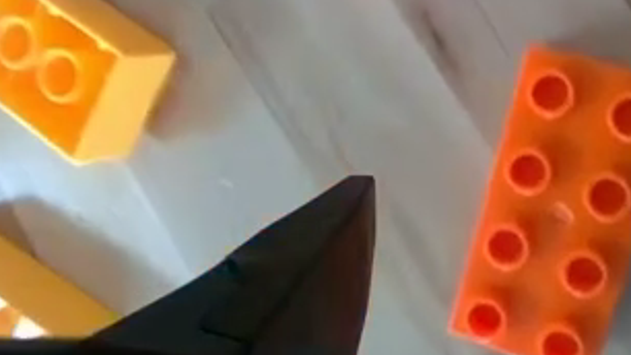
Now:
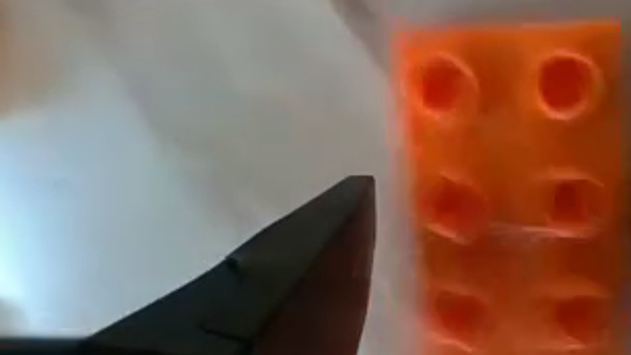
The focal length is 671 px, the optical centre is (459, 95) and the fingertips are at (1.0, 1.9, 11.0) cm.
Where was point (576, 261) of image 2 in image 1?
[610, 239]
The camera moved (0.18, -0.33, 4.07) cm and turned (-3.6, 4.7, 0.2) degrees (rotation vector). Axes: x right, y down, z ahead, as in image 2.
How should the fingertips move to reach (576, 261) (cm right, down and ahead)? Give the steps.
Same point in image 1: (610, 239)
Lens distortion: small
Without the rotation = (610, 239) rotated by (3.6, -4.7, -0.2) degrees = (552, 193)
Shift in y = 193 - 261 = -68 px
Pixels from centre = 193 - 95 = 98 px
Depth = (focal length · move down - pixels from centre · move ahead) / shift = (671 · (-0.33) - 98 · 4.07) / (-68) = (-221.43 - 398.86) / (-68) = -620.29 / (-68) = 9.1 cm
Right of the camera = (x - centre x) · depth / focal length = (576 - 459) · 9.1 / 671 = 1.6 cm
Down from the camera = (y - centre y) · depth / focal length = (261 - 95) · 9.1 / 671 = 2.3 cm
Offset = (right, down, depth) - fingertips = (1.6, 2.3, 9.1) - (1.0, 1.9, 11.0) = (0.6, 0.4, -1.9) cm
Is that point where the fingertips would close? yes
